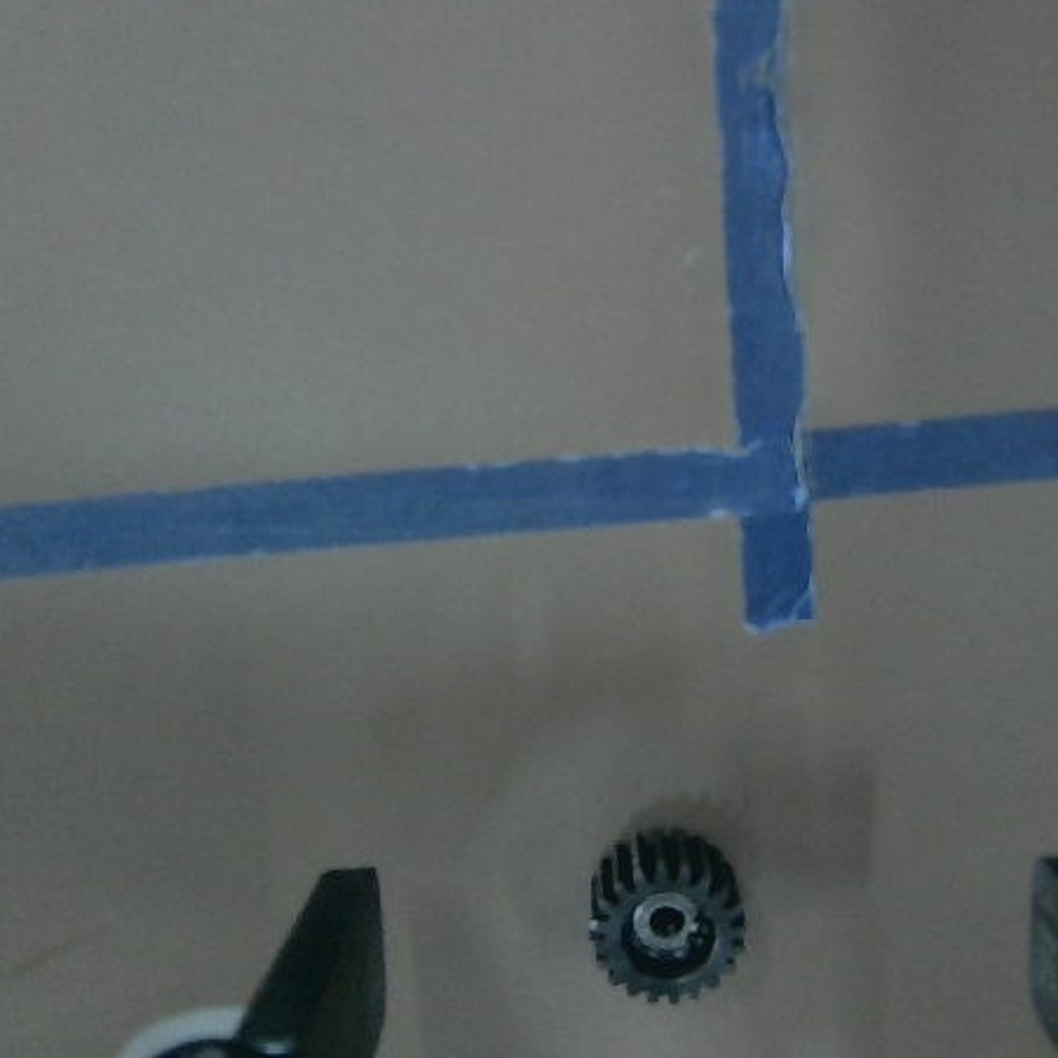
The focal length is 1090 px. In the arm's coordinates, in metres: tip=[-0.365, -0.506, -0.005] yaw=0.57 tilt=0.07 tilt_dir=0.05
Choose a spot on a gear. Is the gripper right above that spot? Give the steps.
Gear: at (667, 906)
Spot straight below the gripper: (698, 889)
Gap right in the image ~ -0.004 m
Gap up in the image ~ 0.000 m
Image right, in the arm's axes = (cos(yaw), sin(yaw)) = (cos(0.57), sin(0.57)) = (0.842, 0.540)
Image up, in the arm's axes = (-sin(yaw), cos(yaw)) = (-0.540, 0.842)
Move = gap right * image right + gap up * image up = -0.004 * (0.842, 0.540) + 0.000 * (-0.540, 0.842) = (-0.003, -0.002) m
New position = tip + move = (-0.365, -0.506) + (-0.003, -0.002) = (-0.368, -0.508) m
Length of the move = sqrt((-0.003)**2 + (-0.002)**2) = 0.004 m
Lined up (within 0.02 m)? 0.004 < 0.02, so yes
